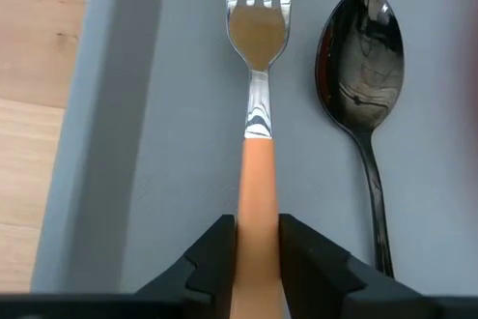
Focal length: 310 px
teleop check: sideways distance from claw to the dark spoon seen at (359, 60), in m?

right: 0.041m

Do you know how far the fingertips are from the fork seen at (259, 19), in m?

0.073m

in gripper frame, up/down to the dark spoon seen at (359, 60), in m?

up: 0.055m

